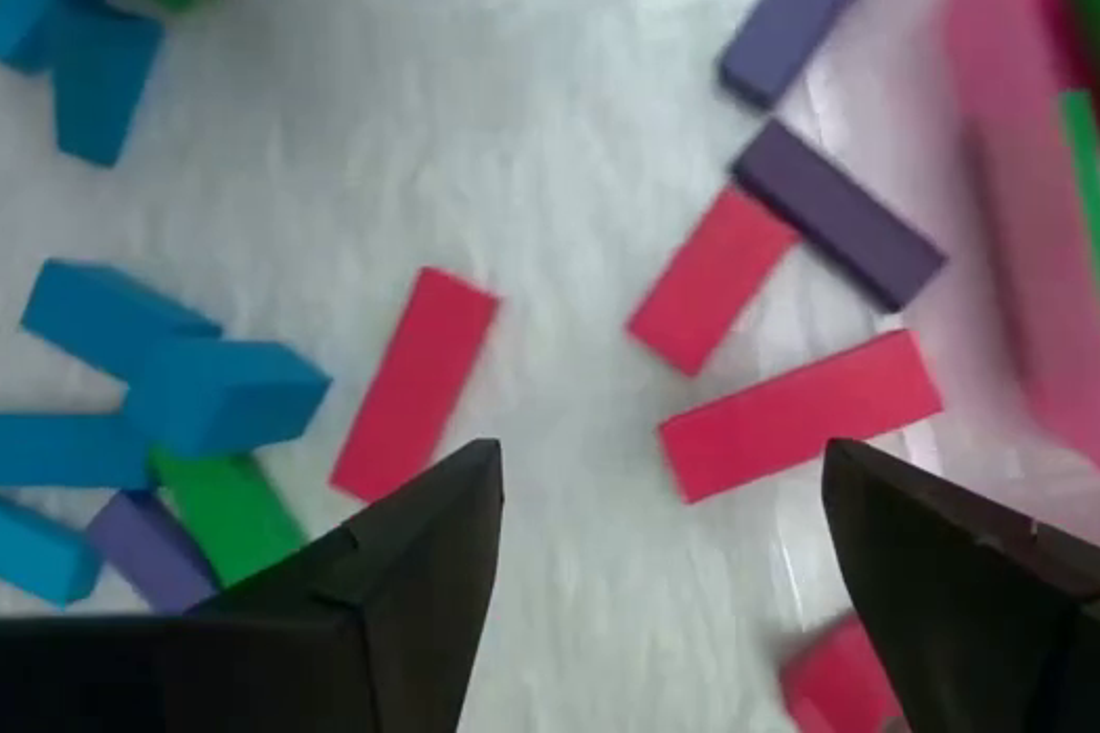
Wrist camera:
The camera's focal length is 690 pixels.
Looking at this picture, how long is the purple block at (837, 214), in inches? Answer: roughly 2.9 inches
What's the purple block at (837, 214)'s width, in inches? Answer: roughly 1.0 inches
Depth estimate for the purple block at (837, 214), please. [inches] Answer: roughly 8.9 inches
